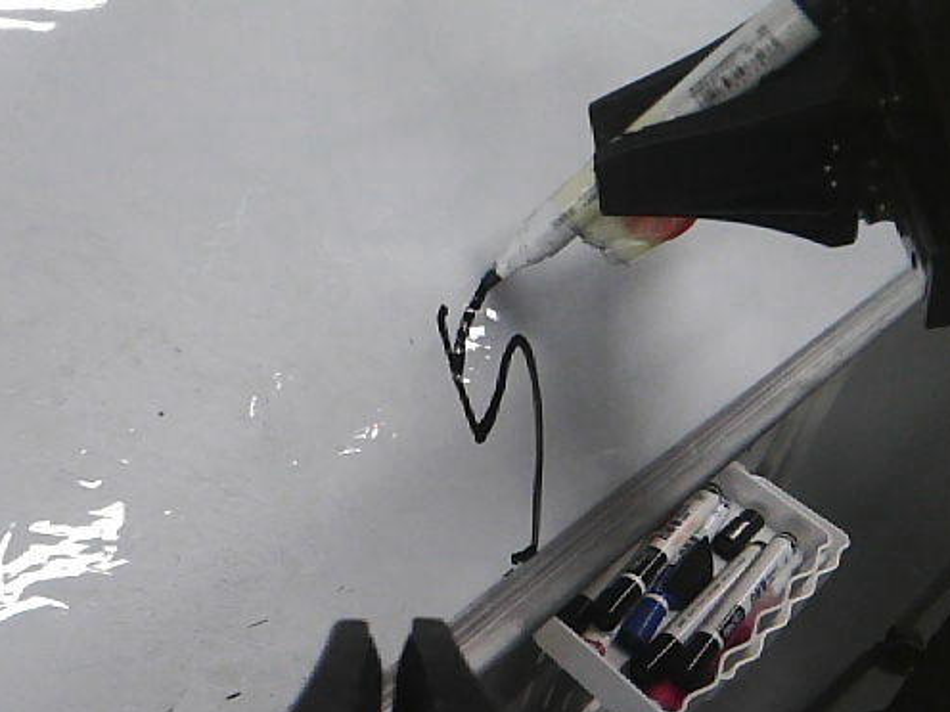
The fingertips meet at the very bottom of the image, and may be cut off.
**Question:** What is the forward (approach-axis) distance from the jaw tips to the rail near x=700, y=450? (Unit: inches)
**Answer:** about 9.9 inches

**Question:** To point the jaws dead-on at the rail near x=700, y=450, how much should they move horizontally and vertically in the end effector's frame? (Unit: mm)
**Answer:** right by 127 millimetres, down by 72 millimetres

